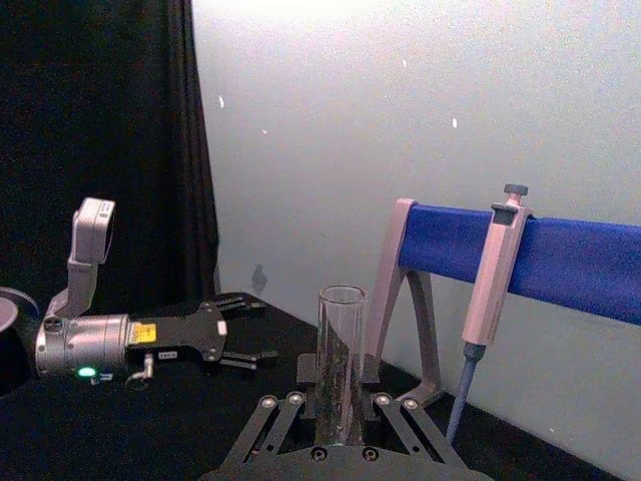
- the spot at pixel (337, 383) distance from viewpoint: 0.137 metres
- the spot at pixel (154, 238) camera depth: 0.994 metres
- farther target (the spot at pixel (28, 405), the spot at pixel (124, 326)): The spot at pixel (28, 405)
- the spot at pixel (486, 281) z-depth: 0.319 metres
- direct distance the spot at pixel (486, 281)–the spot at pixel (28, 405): 0.561 metres
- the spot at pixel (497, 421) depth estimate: 0.476 metres
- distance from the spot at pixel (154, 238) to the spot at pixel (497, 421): 0.847 metres
